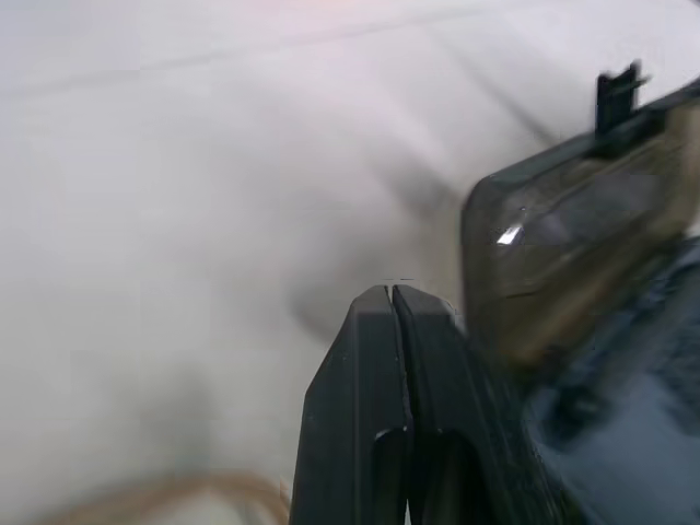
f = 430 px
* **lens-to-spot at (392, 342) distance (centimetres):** 7.0
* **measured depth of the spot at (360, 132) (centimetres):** 24.7
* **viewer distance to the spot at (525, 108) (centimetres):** 30.2
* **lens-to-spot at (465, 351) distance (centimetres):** 6.8
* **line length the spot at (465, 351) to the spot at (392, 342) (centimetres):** 1.2
